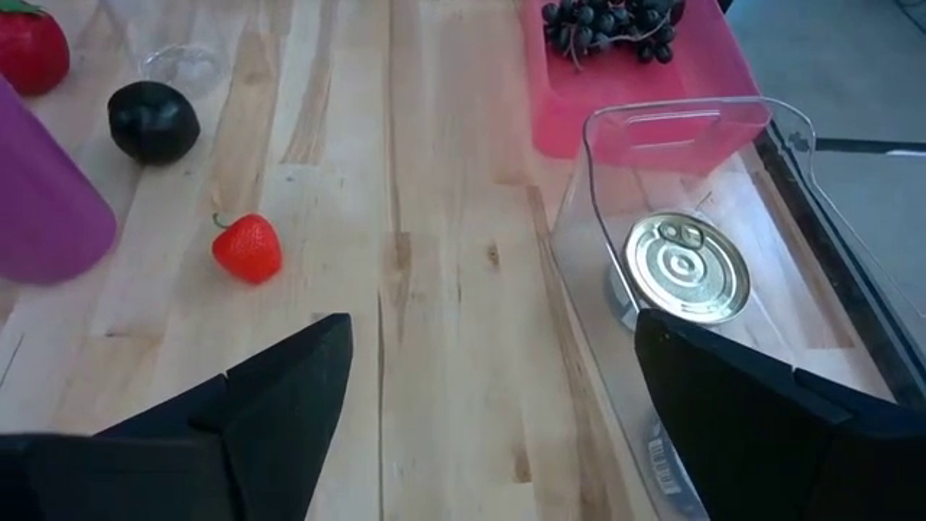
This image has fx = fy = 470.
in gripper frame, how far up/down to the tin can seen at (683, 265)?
down: 0.060 m

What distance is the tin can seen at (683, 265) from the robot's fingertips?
0.247 m

